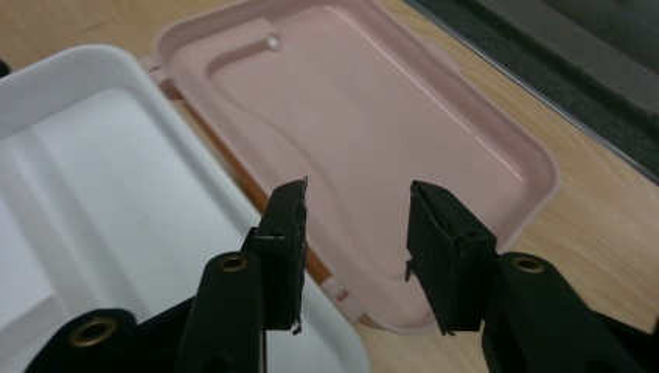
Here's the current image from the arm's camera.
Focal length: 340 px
<question>closest to cam between pixel (600,156) and pixel (117,114)?</question>
<answer>pixel (117,114)</answer>
<question>Looking at this photo, what's the depth of pixel (431,160)?</question>
<answer>0.225 m</answer>
<question>In this picture, how far from the camera is pixel (470,177)?</question>
<answer>0.221 m</answer>
<question>At what distance from the camera does pixel (509,61) appear?</question>
<answer>1.154 m</answer>
<question>Distance between pixel (431,160) and pixel (653,252) please</question>
<answer>0.238 m</answer>
<question>In this picture, how far from the camera is pixel (608,223)?</question>
<answer>0.301 m</answer>
<question>What distance is there between pixel (117,114) and pixel (509,61)?</question>
<answer>1.277 m</answer>
<question>What's the depth to pixel (653,252)?</question>
<answer>0.293 m</answer>
